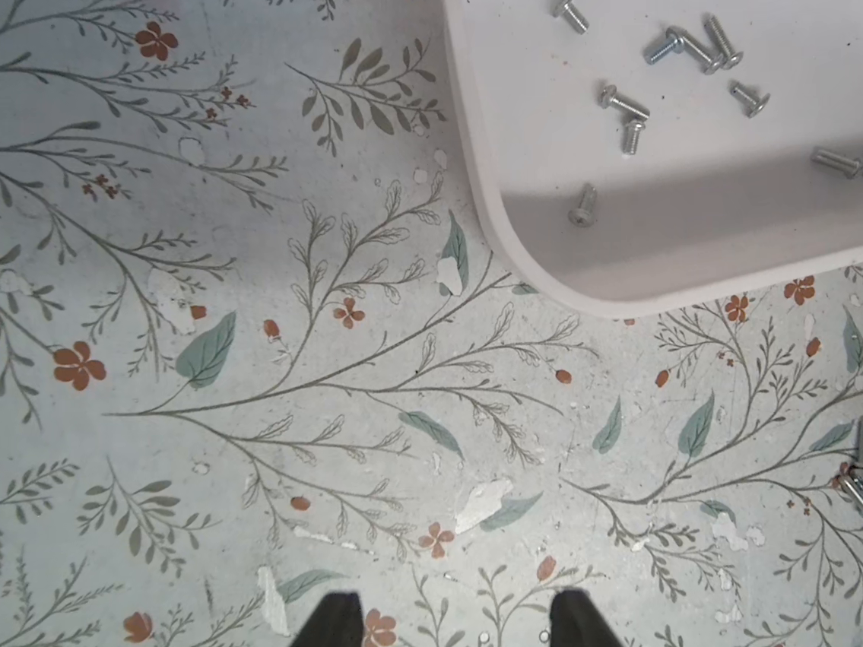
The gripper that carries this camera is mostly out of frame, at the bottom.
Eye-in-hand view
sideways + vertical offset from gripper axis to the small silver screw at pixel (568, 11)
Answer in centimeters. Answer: Right by 4.5cm; up by 10.4cm.
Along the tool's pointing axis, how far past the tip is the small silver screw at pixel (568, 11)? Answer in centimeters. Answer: 20.0cm.
